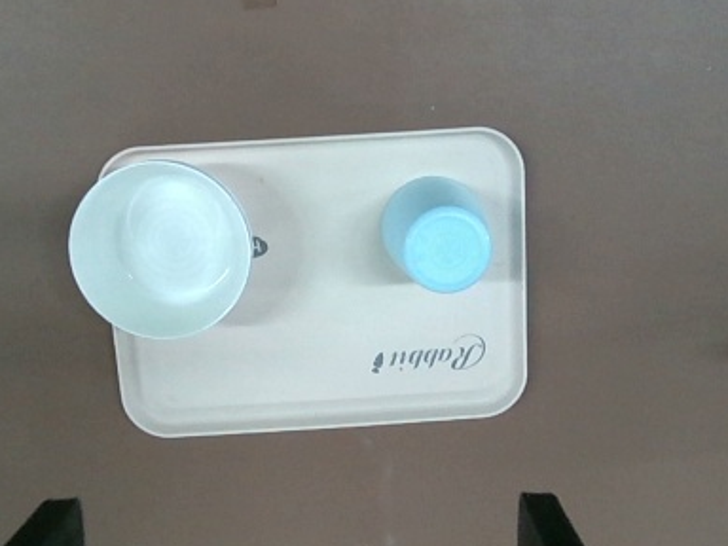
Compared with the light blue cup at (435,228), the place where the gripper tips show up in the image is lower.
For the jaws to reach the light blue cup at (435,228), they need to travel 6.2 cm to the right, 3.9 cm up and 29.4 cm forward.
